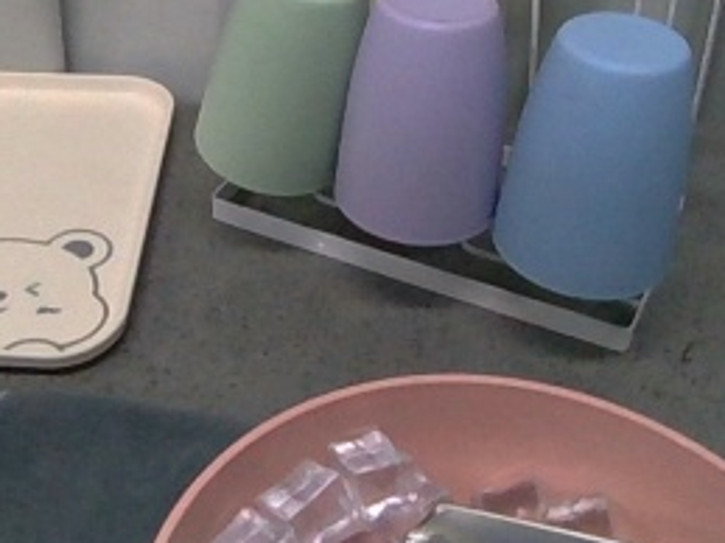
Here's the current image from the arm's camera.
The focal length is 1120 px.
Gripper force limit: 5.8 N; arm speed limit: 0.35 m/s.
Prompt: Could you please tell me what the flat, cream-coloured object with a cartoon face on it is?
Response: It is a tray with rounded corners and a line drawing of a bear on it.

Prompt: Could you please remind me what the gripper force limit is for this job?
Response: The gripper force limit is 5.8 N.

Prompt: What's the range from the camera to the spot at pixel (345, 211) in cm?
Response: About 53.5 centimetres.

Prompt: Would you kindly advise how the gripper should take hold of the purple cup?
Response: Grip its sides gently and lift upwards.

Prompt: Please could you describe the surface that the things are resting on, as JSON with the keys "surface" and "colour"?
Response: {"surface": "countertop or tabletop", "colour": "dark grey"}

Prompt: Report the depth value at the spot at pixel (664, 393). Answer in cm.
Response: About 53.6 centimetres.

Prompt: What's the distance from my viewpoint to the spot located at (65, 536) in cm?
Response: About 42.3 centimetres.

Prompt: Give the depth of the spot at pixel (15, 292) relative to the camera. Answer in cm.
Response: About 55.1 centimetres.

